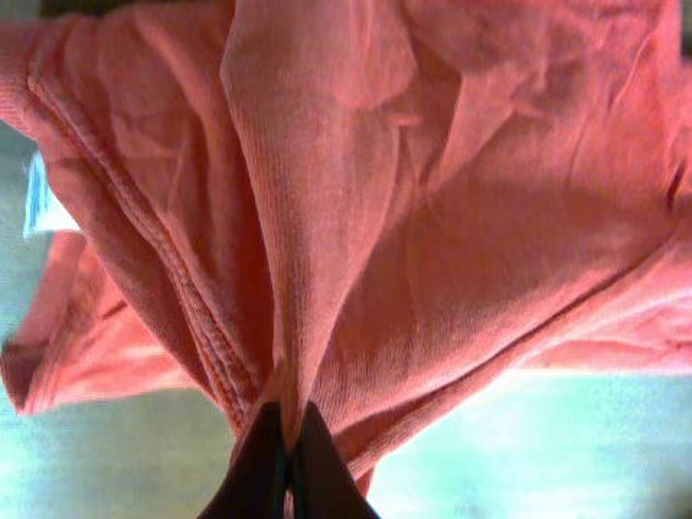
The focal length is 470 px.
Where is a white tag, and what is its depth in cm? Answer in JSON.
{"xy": [48, 218], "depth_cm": 17.3}
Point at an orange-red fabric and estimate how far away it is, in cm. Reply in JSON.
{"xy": [405, 195], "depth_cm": 19.4}
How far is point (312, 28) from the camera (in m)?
0.152
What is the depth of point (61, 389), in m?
0.194
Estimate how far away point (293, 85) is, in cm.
15.1
